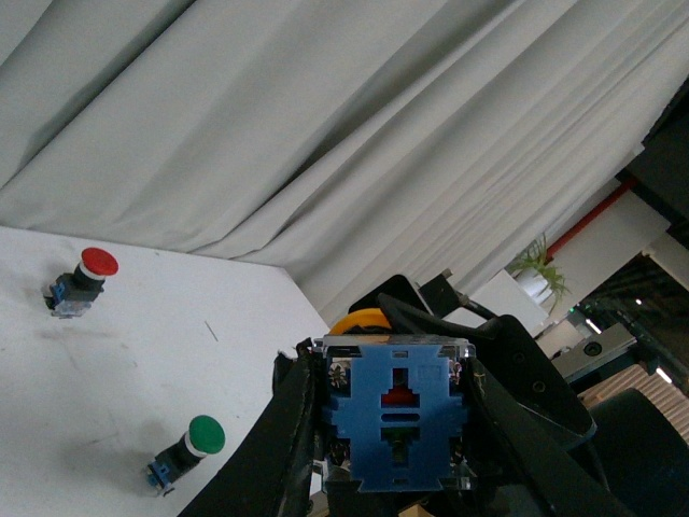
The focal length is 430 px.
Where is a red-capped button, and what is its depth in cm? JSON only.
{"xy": [97, 259], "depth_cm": 44.4}
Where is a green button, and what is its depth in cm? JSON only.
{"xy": [207, 435], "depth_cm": 38.1}
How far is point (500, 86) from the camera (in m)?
0.88
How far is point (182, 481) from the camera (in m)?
0.42
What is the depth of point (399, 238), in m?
1.13
